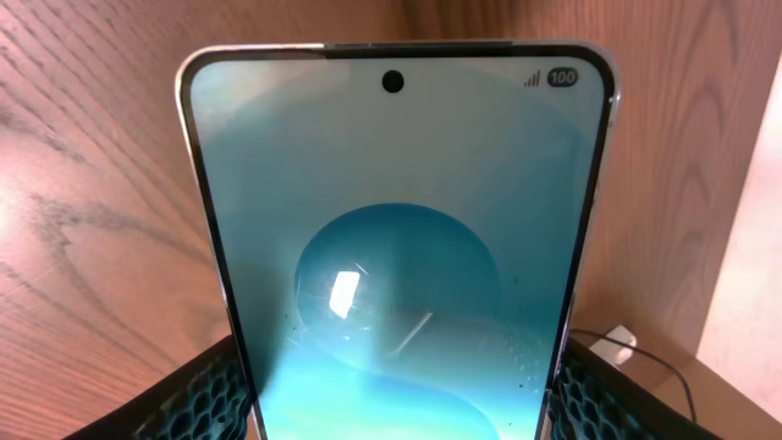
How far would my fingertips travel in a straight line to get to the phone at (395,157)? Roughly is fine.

The gap is 5 cm.

